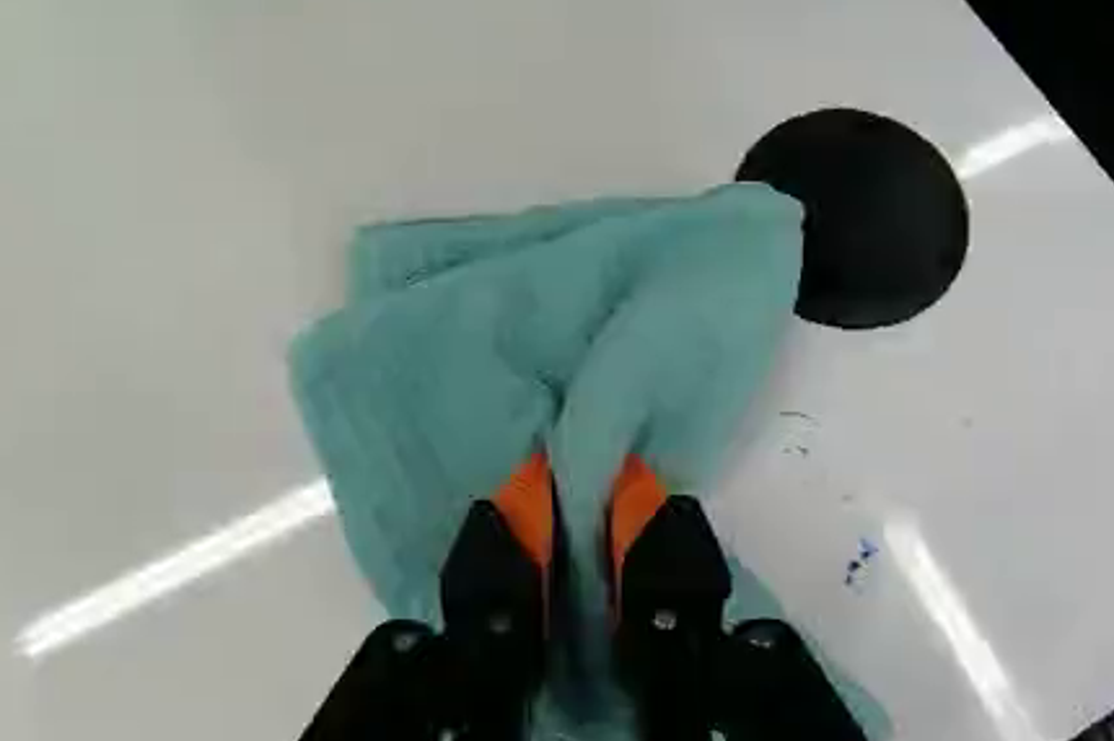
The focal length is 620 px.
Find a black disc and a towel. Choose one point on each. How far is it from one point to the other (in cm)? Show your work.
Black disc: pixel (882, 195), depth ≈ 23.2 cm
Towel: pixel (607, 330), depth ≈ 18.0 cm
Gap in the image plane ≈ 11.9 cm
Depth gap = 23.2 - 18.0 = 5.2 cm
Distance = √(gap in the image plane² + depth gap²) = √(11.9² + 5.2²) = 13.0 cm
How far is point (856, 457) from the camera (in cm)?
21.2
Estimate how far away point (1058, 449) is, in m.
0.211
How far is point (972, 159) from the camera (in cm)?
23.6
